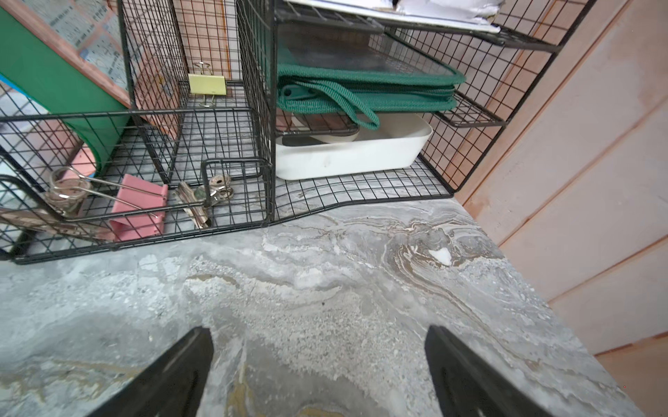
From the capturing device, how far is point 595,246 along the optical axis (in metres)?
0.21

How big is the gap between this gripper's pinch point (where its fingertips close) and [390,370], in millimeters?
92

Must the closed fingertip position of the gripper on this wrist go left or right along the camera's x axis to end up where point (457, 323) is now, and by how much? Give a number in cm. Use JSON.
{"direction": "right", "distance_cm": 10.8}

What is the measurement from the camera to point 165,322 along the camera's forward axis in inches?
6.18

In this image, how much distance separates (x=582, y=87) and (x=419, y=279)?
0.22m

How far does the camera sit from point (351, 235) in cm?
22.8

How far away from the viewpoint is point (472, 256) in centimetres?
23.3

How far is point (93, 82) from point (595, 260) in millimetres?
487

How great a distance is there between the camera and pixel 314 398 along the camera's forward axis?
5.54 inches

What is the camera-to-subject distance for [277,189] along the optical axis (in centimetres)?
25.2

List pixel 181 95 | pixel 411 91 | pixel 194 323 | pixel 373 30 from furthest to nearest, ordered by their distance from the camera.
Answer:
pixel 181 95 → pixel 411 91 → pixel 194 323 → pixel 373 30

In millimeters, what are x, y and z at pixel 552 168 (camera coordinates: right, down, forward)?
(237, -36, 238)

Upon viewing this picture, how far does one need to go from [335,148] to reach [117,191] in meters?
0.19

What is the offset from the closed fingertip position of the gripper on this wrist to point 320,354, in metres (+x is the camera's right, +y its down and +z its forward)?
(-0.001, 0.043, 0.061)

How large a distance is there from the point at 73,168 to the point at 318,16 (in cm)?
21.9

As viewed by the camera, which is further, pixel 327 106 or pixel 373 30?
pixel 327 106

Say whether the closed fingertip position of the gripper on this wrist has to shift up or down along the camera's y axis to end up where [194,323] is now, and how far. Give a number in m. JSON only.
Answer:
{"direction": "down", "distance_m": 0.024}

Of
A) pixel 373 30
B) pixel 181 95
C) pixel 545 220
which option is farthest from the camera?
pixel 181 95

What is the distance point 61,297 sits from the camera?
0.520 ft

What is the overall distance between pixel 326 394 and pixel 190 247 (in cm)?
14.5

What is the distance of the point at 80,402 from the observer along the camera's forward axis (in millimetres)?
126

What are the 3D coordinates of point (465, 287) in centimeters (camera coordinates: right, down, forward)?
(12.9, 6.8, 20.6)

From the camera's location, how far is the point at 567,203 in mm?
232

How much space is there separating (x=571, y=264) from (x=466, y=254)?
0.10m

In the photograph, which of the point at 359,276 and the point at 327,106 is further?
the point at 359,276

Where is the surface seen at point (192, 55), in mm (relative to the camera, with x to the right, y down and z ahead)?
(-196, -216, 359)
